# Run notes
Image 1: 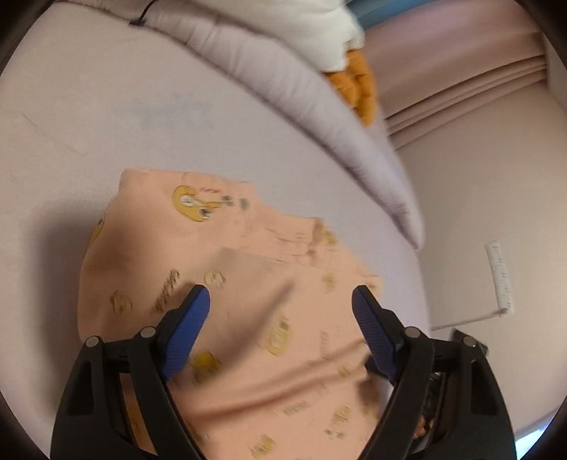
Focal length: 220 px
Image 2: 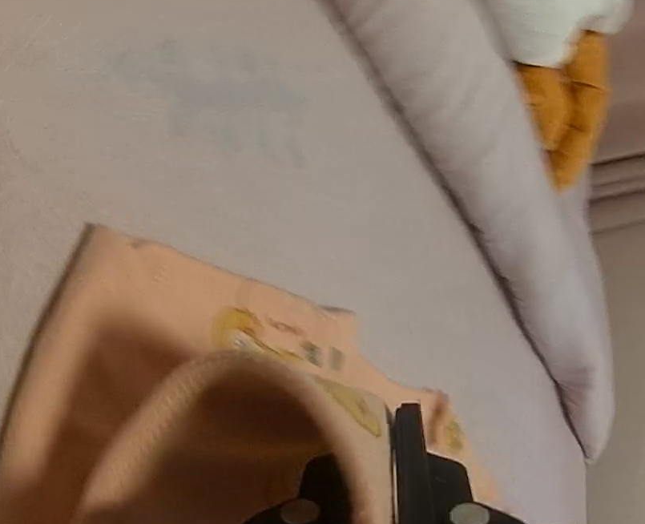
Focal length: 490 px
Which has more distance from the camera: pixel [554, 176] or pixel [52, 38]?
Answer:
Between pixel [52, 38] and pixel [554, 176], the object deeper in the scene is pixel [554, 176].
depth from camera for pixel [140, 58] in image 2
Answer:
The range from the camera to pixel [140, 58] in image 2 is 148 mm.
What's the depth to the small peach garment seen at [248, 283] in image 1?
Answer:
The scene depth at the small peach garment seen at [248, 283] in image 1 is 146 mm.
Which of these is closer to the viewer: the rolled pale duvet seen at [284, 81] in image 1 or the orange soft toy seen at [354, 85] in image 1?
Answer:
For the rolled pale duvet seen at [284, 81] in image 1 versus the orange soft toy seen at [354, 85] in image 1, closer to the camera is the rolled pale duvet.
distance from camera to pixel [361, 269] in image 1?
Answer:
Pixel [361, 269] in image 1 has a depth from the camera of 285 mm.
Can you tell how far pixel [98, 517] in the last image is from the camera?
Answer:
The distance between the lens and pixel [98, 517] in the last image is 93 mm.
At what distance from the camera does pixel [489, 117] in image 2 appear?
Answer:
Seen from the camera, pixel [489, 117] in image 2 lies at a depth of 304 mm.
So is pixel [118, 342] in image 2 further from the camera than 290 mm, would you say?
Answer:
No
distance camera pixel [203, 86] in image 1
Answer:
From where the picture was taken, pixel [203, 86] in image 1 is about 180 mm away.
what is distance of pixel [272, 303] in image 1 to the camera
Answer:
From where the picture was taken, pixel [272, 303] in image 1 is about 152 mm away.
